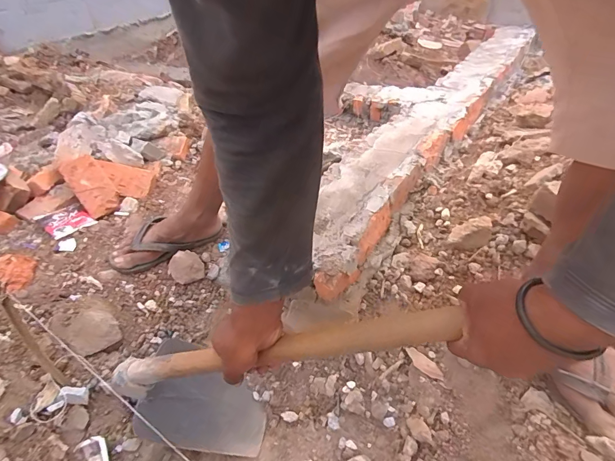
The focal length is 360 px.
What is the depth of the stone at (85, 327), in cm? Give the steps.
Opposite edges: (62, 303), (112, 347)
True size ≈ 12.2 cm
Size in the image = √((112 − 62)² + (347 − 303)²) = 67 px
Depth = focal length × true size ÷ size in the image = 360 × 12.2 ÷ 67 = 65.6 cm
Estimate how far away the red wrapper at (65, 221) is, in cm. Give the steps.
Opposite edges: (33, 218), (97, 222)
True size ≈ 14.6 cm
Size in the image = √((97 − 33)² + (222 − 218)²) = 64 px
Depth = focal length × true size ÷ size in the image = 360 × 14.6 ÷ 64 = 82.1 cm
